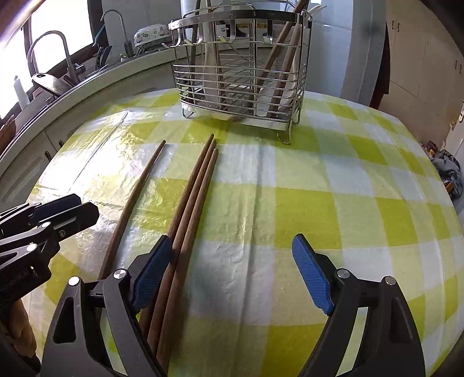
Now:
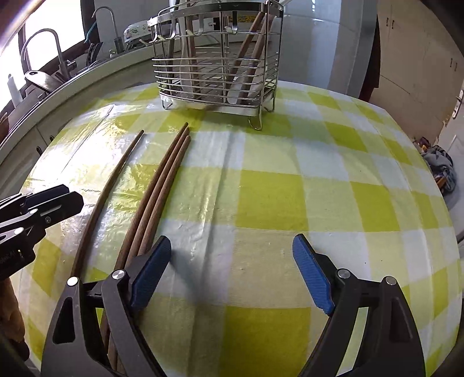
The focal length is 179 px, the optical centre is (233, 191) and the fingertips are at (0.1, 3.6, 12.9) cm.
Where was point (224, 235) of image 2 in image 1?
[265, 255]
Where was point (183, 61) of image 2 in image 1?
[206, 68]
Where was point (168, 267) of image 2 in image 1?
[208, 290]
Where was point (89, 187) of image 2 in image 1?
[108, 201]
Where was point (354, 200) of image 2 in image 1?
[379, 216]
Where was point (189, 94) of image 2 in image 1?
[215, 104]
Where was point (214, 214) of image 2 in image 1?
[253, 234]
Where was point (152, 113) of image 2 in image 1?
[171, 121]
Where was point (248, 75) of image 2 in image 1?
[279, 89]
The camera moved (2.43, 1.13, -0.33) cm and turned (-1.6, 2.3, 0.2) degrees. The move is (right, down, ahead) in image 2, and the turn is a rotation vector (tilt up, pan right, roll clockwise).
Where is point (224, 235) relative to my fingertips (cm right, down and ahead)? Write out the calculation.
In image 1: (265, 255)
Lens distortion: small
Corrected for the turn = (265, 255) rotated by (1.6, -2.3, -0.2) degrees = (258, 249)
Shift in x = 258 − 224 = 34 px
Pixels from centre = 258 − 233 = 25 px
Depth = (focal length × move right − pixels from centre × move ahead) / shift = (179 × 2.43 − 25 × (-0.33)) / 34 = (434.97 − (-8.25)) / 34 = 443.22 / 34 = 13.0 cm
Right of the camera = (x − centre x) × depth / focal length = (224 − 233) × 13.0 / 179 = -0.7 cm
Down from the camera = (y − centre y) × depth / focal length = (235 − 191) × 13.0 / 179 = 3.2 cm
From the fingertips = (right, down, depth) − fingertips = (-0.7, 3.2, 13.0) − (0.1, 3.6, 12.9) = (-0.8, -0.4, 0.1) cm
Between the fingers? yes
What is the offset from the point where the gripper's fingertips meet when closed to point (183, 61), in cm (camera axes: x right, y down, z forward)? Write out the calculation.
In image 1: (206, 68)
Lens distortion: too large to triangulate
Estimated depth ≈ 16.6 cm
Right of the camera ≈ -5.9 cm
Down from the camera ≈ -15.6 cm
From the fingertips = (right, down, depth) − fingertips = (-5.9, -15.6, 16.6) − (0.1, 3.6, 12.9) = (-6.0, -19.2, 3.7) cm
Between the fingers? no
